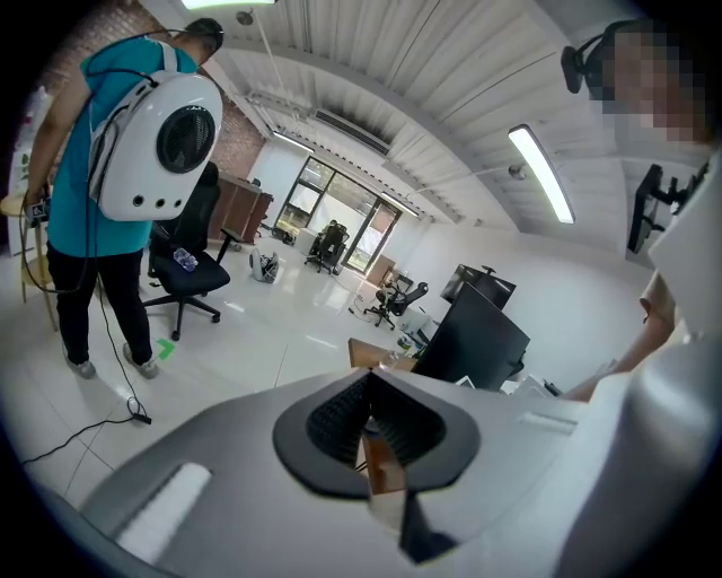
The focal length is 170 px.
<question>What's the camera's distance to the point at [419, 314]?
[A] 17.4 feet
[B] 10.9 feet</question>
<answer>B</answer>
<question>Which of the point at [217, 228] or the point at [475, 229] is the shorter distance from the camera?
[A] the point at [217, 228]
[B] the point at [475, 229]</question>
<answer>A</answer>
<question>Who is nearer to the camera, the point at [470, 221] or the point at [253, 220]?
[A] the point at [470, 221]
[B] the point at [253, 220]</question>
<answer>B</answer>
<question>Find the real distance, not the image one, between the point at [475, 229] and the point at [419, 314].
[A] 14.1 feet
[B] 7.5 feet
[C] 26.7 feet</question>
<answer>B</answer>
<question>What is the distance between the camera and the point at [423, 194]?
[A] 28.2 feet
[B] 18.1 feet
[C] 11.6 feet</question>
<answer>C</answer>
<question>Find the depth of the point at [364, 254].
[A] 36.2 feet
[B] 71.3 feet
[C] 18.4 feet
[D] 9.3 feet</question>
<answer>C</answer>
<question>How far is the point at [470, 221] away from the point at [253, 220]?
[A] 8.3 feet
[B] 4.8 feet
[C] 14.5 feet</question>
<answer>C</answer>
